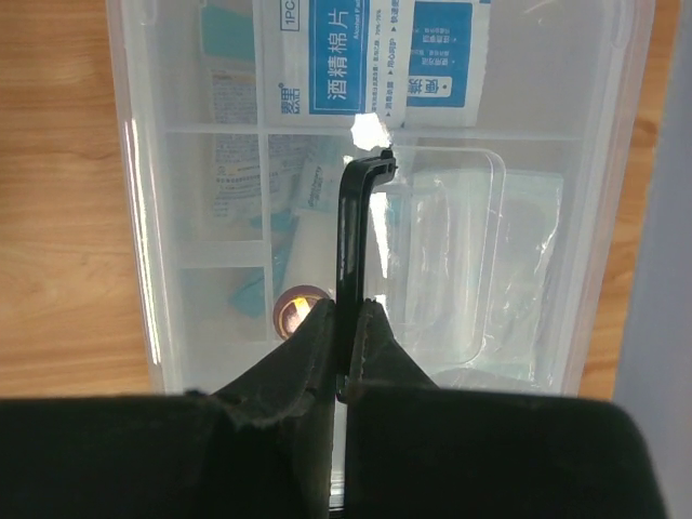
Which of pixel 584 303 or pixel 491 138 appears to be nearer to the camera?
pixel 491 138

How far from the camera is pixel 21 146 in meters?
0.26

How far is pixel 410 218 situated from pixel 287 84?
0.361 feet

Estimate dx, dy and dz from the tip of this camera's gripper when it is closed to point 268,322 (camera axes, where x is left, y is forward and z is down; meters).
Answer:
(0.050, 0.161, 0.025)

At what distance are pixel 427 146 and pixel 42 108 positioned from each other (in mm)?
218

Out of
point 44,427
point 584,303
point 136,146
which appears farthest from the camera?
point 584,303

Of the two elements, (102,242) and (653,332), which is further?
(653,332)

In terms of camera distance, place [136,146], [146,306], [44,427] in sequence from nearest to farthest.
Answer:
[44,427], [136,146], [146,306]

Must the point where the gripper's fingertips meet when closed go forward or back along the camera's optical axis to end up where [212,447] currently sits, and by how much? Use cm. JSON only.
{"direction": "back", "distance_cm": 11.2}

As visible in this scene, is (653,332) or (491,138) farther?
(653,332)

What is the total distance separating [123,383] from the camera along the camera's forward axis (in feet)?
1.03

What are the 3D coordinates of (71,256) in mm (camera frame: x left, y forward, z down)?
(165, 283, -2)

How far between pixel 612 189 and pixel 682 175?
51 millimetres

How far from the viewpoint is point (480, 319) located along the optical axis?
0.33m

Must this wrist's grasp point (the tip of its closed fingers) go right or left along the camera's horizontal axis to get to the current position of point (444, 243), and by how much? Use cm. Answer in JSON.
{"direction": "right", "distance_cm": 6.7}

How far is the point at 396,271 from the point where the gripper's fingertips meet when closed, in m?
0.16

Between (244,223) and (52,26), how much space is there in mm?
141

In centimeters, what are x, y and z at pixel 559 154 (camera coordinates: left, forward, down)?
(-13.8, 29.4, -6.8)

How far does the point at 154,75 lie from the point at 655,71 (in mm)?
301

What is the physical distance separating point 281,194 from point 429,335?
14.2 centimetres

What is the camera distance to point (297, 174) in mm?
280

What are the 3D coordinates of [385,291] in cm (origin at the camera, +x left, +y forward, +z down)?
(-2.7, 31.1, 2.1)

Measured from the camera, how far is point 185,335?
307 millimetres

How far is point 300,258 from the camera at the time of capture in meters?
0.30

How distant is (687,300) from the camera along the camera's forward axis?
32.4 cm

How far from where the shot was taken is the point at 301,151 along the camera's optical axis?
27.6 cm

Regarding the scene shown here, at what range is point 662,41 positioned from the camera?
27.7 cm
